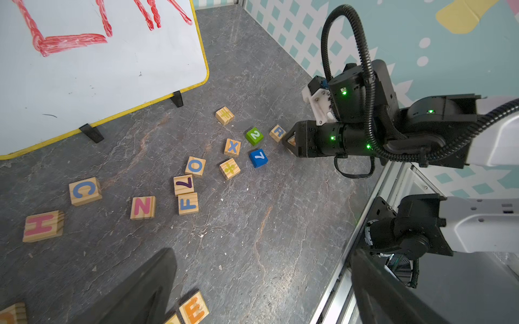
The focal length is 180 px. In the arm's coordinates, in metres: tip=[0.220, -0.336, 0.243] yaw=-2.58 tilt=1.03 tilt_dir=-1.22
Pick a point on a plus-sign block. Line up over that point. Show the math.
Plus-sign block: at (229, 168)
Going straight down, the gripper lands at: (213, 266)
Error right in the picture ~ 0.009 m
Error up in the picture ~ 0.156 m
Picture right, in the arm's axes = (cos(yaw), sin(yaw)) = (cos(-2.58), sin(-2.58)) = (-0.846, -0.533)
Picture up, in the arm's axes = (-sin(yaw), cos(yaw)) = (0.533, -0.846)
Move = error right * picture right + error up * picture up = 0.009 * (-0.846, -0.533) + 0.156 * (0.533, -0.846) = (0.076, -0.137) m
Target = tip + move = (0.220, -0.336) + (0.076, -0.137) = (0.296, -0.473) m
Distance to move = sqrt(0.076**2 + (-0.137)**2) = 0.157 m
Already lined up (within 0.02 m)? 0.157 >= 0.02, so no
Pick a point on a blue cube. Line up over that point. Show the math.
Blue cube: at (258, 158)
Going straight down, the gripper lands at: (213, 266)
Error right in the picture ~ 0.067 m
Error up in the picture ~ 0.186 m
Picture right, in the arm's axes = (cos(yaw), sin(yaw)) = (cos(-2.58), sin(-2.58)) = (-0.846, -0.533)
Picture up, in the arm's axes = (-sin(yaw), cos(yaw)) = (0.533, -0.846)
Move = error right * picture right + error up * picture up = 0.067 * (-0.846, -0.533) + 0.186 * (0.533, -0.846) = (0.042, -0.193) m
Target = tip + move = (0.220, -0.336) + (0.042, -0.193) = (0.262, -0.529) m
Distance to move = sqrt(0.042**2 + (-0.193)**2) = 0.198 m
Already lined up (within 0.02 m)? 0.198 >= 0.02, so no
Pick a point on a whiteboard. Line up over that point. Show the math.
Whiteboard: at (87, 62)
Going straight down, the gripper lands at: (213, 266)
Error right in the picture ~ -0.223 m
Error up in the picture ~ 0.242 m
Picture right, in the arm's axes = (cos(yaw), sin(yaw)) = (cos(-2.58), sin(-2.58)) = (-0.846, -0.533)
Picture up, in the arm's axes = (-sin(yaw), cos(yaw)) = (0.533, -0.846)
Move = error right * picture right + error up * picture up = -0.223 * (-0.846, -0.533) + 0.242 * (0.533, -0.846) = (0.318, -0.086) m
Target = tip + move = (0.220, -0.336) + (0.318, -0.086) = (0.538, -0.422) m
Distance to move = sqrt(0.318**2 + (-0.086)**2) = 0.329 m
Already lined up (within 0.02 m)? 0.329 >= 0.02, so no
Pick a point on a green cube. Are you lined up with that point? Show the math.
Green cube: at (255, 136)
Going straight down, the gripper lands at: (213, 266)
Error right in the picture ~ 0.058 m
Error up in the picture ~ 0.234 m
Picture right, in the arm's axes = (cos(yaw), sin(yaw)) = (cos(-2.58), sin(-2.58)) = (-0.846, -0.533)
Picture up, in the arm's axes = (-sin(yaw), cos(yaw)) = (0.533, -0.846)
Move = error right * picture right + error up * picture up = 0.058 * (-0.846, -0.533) + 0.234 * (0.533, -0.846) = (0.076, -0.229) m
Target = tip + move = (0.220, -0.336) + (0.076, -0.229) = (0.296, -0.565) m
Distance to move = sqrt(0.076**2 + (-0.229)**2) = 0.241 m
Lined up (within 0.02 m)? 0.241 >= 0.02, so no
